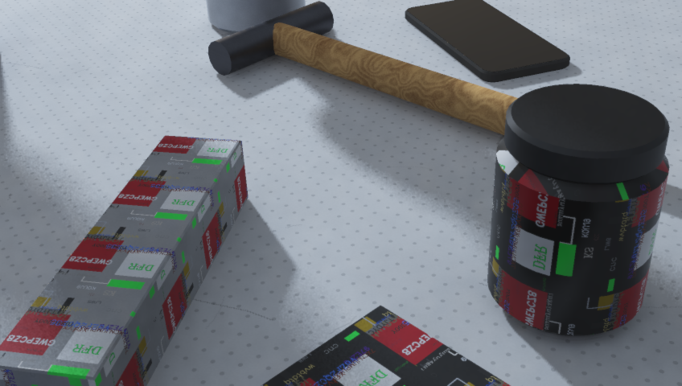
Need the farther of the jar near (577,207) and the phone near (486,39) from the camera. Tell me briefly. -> The phone sits farther back.
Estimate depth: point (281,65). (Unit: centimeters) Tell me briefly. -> Depth: 63.8 centimeters.
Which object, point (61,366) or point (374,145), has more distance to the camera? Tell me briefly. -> It's point (374,145).
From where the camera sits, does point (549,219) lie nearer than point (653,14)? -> Yes
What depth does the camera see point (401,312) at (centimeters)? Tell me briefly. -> Approximately 38.9 centimeters.
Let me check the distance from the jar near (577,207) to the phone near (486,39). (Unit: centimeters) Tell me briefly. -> Straight line: 34.1 centimeters.
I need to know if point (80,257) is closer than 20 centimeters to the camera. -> No
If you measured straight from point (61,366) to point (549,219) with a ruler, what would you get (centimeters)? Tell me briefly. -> Somewhere around 19.8 centimeters.
